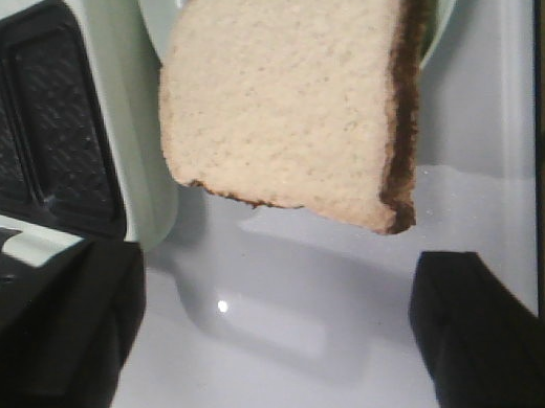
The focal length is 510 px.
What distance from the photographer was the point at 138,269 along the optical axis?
10.3 centimetres

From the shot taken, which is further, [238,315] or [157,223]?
[238,315]

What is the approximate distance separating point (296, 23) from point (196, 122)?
0.070 metres

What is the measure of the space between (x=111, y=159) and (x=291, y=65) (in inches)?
4.97

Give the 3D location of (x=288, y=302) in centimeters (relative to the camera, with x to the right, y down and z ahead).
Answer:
(0.9, 5.6, 29.4)

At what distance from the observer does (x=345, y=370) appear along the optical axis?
27.9 centimetres

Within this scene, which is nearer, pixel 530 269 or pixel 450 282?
pixel 450 282

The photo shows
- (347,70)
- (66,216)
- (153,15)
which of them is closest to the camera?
(347,70)

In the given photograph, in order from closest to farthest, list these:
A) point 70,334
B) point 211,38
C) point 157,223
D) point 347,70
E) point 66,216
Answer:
point 70,334 → point 347,70 → point 211,38 → point 157,223 → point 66,216

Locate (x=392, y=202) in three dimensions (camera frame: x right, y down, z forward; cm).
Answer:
(3.9, -0.1, 16.7)

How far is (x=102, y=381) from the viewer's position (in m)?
0.086

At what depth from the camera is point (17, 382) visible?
7.4 centimetres

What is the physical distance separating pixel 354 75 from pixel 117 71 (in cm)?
14.1

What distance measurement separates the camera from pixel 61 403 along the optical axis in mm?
71

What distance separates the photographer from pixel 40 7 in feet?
0.884

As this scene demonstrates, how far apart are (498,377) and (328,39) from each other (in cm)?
13.8

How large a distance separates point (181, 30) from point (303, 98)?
9.8cm

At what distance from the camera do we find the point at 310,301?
11.09 inches

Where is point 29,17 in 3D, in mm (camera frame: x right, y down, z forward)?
(-133, -103, 281)

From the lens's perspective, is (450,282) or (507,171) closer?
(450,282)

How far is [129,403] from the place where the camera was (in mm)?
499

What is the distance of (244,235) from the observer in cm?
30.3

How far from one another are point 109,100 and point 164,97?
0.027m
